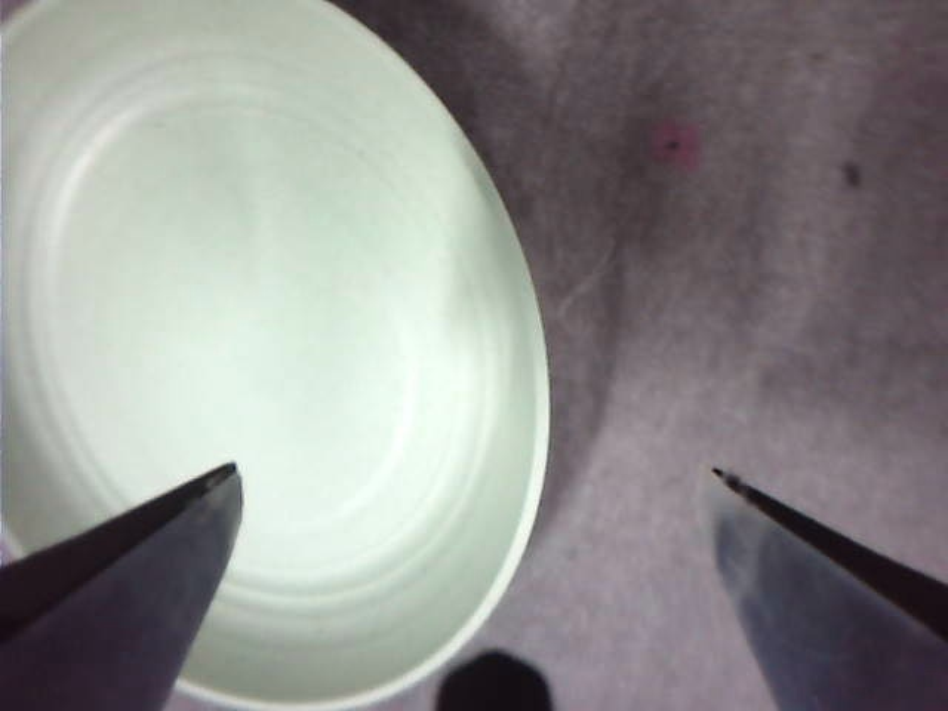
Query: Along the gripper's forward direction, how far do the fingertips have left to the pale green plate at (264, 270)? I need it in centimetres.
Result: Around 7.7 centimetres forward.
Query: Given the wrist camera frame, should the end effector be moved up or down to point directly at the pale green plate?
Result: That's a move up.
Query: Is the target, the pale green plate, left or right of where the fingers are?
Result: For the pale green plate, it's left.
